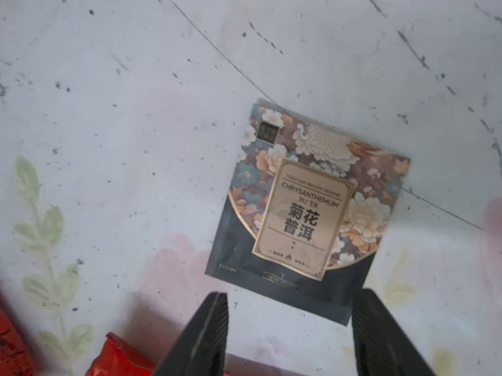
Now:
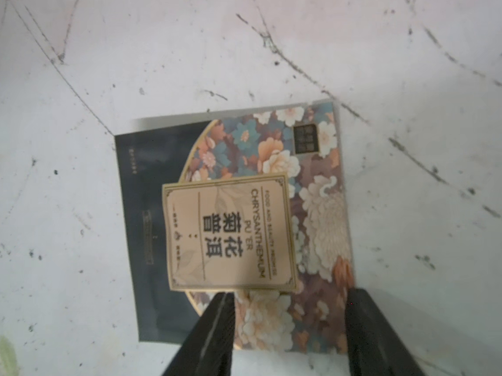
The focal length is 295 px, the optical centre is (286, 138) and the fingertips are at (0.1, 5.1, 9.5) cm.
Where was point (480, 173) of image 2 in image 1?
[450, 64]
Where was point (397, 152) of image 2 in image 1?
[401, 42]
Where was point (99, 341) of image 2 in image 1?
[129, 164]
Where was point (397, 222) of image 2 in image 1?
[390, 90]
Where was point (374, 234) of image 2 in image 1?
[374, 97]
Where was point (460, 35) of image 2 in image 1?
out of view
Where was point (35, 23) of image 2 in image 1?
out of view
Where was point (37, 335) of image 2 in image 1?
[62, 157]
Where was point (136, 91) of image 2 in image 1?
out of view
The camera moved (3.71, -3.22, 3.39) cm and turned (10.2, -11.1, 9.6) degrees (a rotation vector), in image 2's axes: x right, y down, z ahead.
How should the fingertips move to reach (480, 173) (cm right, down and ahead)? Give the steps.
Match in image 1: (450, 64)
Lens distortion: small, but non-square pixels can throw off triangulation
Depth ≈ 8.8 cm
Right of the camera = (x − centre x) × depth / focal length = (480 − 286) × 8.8 / 295 = 5.8 cm
Down from the camera = (y − centre y) × depth / focal length = (173 − 138) × 8.8 / 295 = 1.0 cm
From the fingertips = (right, down, depth) − fingertips = (5.8, 1.0, 8.8) − (0.1, 5.1, 9.5) = (5.7, -4.1, -0.7) cm
Is that point where the fingertips would close? no
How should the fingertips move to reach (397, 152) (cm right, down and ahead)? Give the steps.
Match in image 1: (401, 42)
Lens distortion: small, but non-square pixels can throw off triangulation
Depth ≈ 9.6 cm
Right of the camera = (x − centre x) × depth / focal length = (397 − 286) × 9.6 / 295 = 3.6 cm
Down from the camera = (y − centre y) × depth / focal length = (152 − 138) × 9.6 / 295 = 0.5 cm
From the fingertips = (right, down, depth) − fingertips = (3.6, 0.5, 9.6) − (0.1, 5.1, 9.5) = (3.5, -4.6, 0.1) cm
Is that point where the fingertips would close? no
